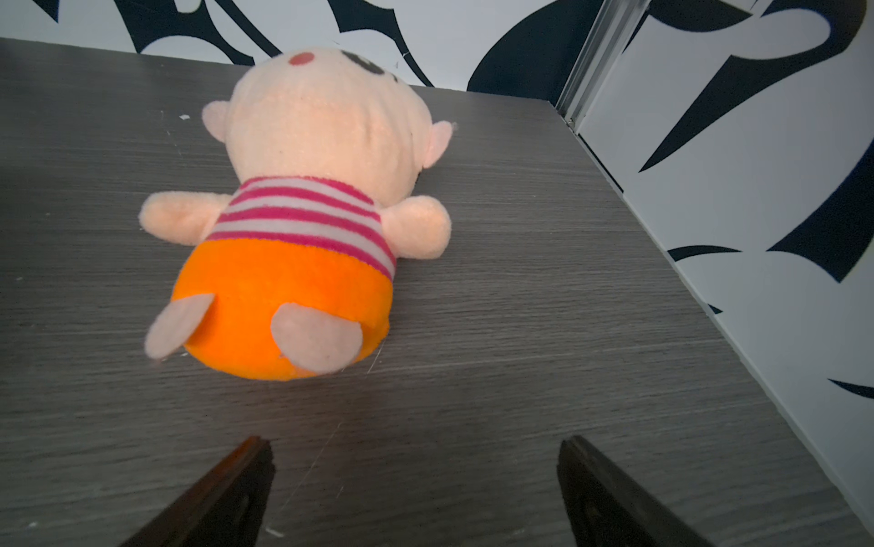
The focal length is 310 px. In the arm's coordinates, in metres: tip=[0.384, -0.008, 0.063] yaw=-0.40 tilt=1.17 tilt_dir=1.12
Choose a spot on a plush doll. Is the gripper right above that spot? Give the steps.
Plush doll: pixel (303, 227)
Spot straight below the gripper: (409, 481)
Offset right in the image ~ -0.051 m
Offset up in the image ~ 0.070 m
Image right, in the arm's axes = (cos(yaw), sin(yaw)) = (cos(-0.40), sin(-0.40)) = (0.921, -0.389)
Image up, in the arm's axes = (-sin(yaw), cos(yaw)) = (0.389, 0.921)
Move = offset right * image right + offset up * image up = -0.051 * (0.921, -0.389) + 0.070 * (0.389, 0.921) = (-0.020, 0.084) m
New position = tip + move = (0.384, -0.008) + (-0.020, 0.084) = (0.364, 0.076) m
Distance to move = sqrt((-0.020)**2 + 0.084**2) = 0.086 m
Lined up (within 0.02 m)? 0.086 >= 0.02, so no
